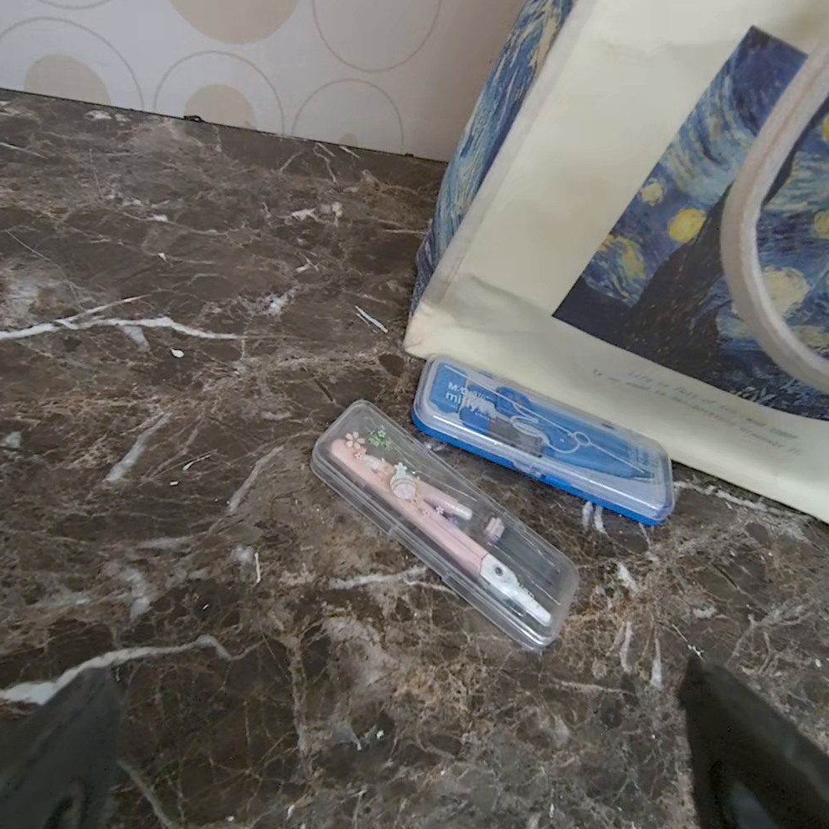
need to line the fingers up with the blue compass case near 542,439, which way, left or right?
right

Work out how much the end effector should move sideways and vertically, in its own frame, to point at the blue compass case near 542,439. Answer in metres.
right by 0.081 metres, then down by 0.084 metres

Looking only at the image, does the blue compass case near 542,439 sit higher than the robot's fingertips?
yes

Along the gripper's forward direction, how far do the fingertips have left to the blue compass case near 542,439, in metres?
0.209 metres

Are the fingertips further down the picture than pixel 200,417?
yes

